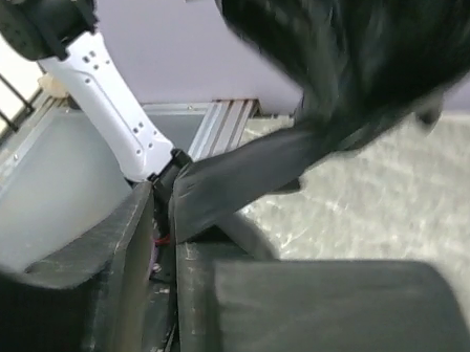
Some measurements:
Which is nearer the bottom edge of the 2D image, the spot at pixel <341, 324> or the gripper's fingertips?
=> the spot at pixel <341, 324>
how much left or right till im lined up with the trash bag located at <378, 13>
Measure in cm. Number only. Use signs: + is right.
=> +5.9
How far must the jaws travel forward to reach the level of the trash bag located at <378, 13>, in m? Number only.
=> 0.016
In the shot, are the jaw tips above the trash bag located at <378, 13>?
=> no
